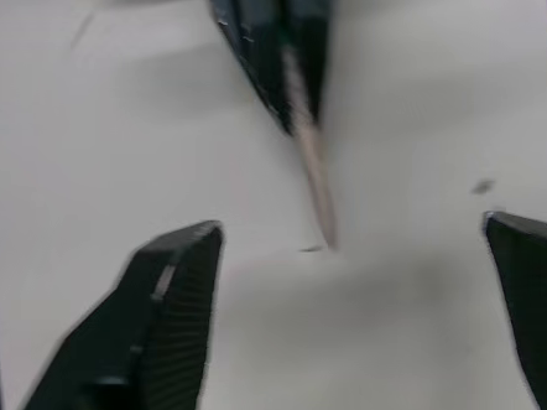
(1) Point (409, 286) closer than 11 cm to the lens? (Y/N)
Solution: N
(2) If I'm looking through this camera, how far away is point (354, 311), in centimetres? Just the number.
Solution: 14.0
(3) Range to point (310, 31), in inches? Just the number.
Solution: 4.8
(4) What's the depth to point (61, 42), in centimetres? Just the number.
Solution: 17.9
